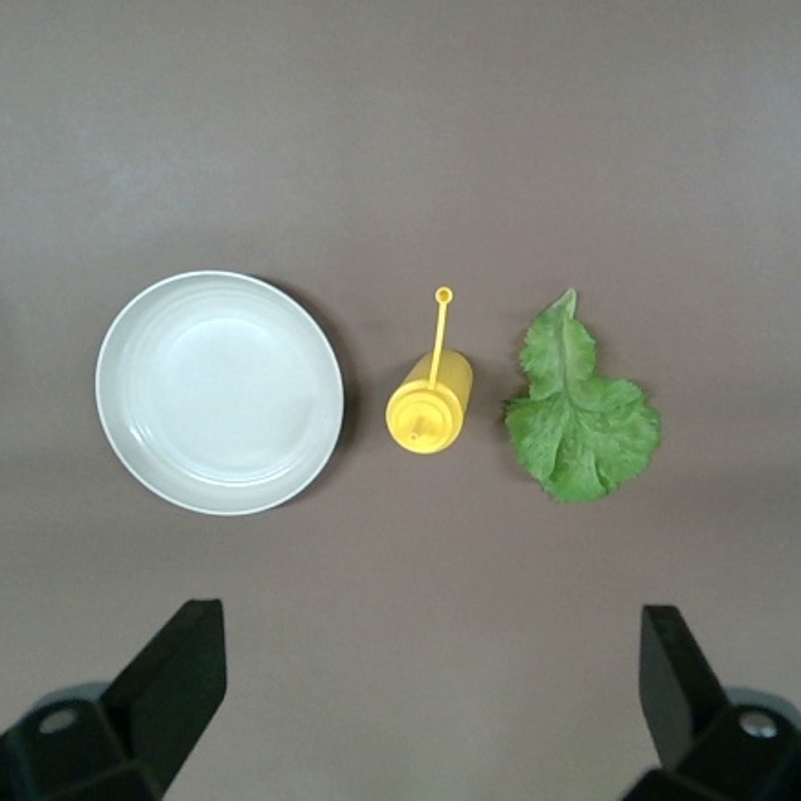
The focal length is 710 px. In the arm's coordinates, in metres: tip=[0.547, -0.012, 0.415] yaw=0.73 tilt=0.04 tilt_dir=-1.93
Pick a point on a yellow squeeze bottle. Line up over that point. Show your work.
Yellow squeeze bottle: at (427, 406)
Where the gripper would land: (484, 367)
Error right in the picture ≈ -0.031 m
Error up in the picture ≈ -0.002 m
Picture right, in the arm's axes = (cos(yaw), sin(yaw)) = (cos(0.73), sin(0.73)) = (0.745, 0.667)
Picture up, in the arm's axes = (-sin(yaw), cos(yaw)) = (-0.667, 0.745)
Move = error right · picture right + error up · picture up = -0.031 · (0.745, 0.667) + (-0.002) · (-0.667, 0.745) = (-0.022, -0.022) m
Target = tip + move = (0.547, -0.012) + (-0.022, -0.022) = (0.525, -0.034) m
Length of the move = √((-0.022)² + (-0.022)²) = 0.031 m
Already lined up (within 0.02 m)? 0.031 ≥ 0.02, so no
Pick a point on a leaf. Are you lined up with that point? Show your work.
Leaf: at (585, 428)
Where the gripper would land: (484, 367)
Error right in the picture ≈ 0.081 m
Error up in the picture ≈ -0.049 m
Picture right, in the arm's axes = (cos(yaw), sin(yaw)) = (cos(0.73), sin(0.73)) = (0.745, 0.667)
Picture up, in the arm's axes = (-sin(yaw), cos(yaw)) = (-0.667, 0.745)
Move = error right · picture right + error up · picture up = 0.081 · (0.745, 0.667) + (-0.049) · (-0.667, 0.745) = (0.093, 0.018) m
Target = tip + move = (0.547, -0.012) + (0.093, 0.018) = (0.640, 0.006) m
Length of the move = √(0.093² + 0.018²) = 0.095 m
Lined up (within 0.02 m)? 0.095 ≥ 0.02, so no
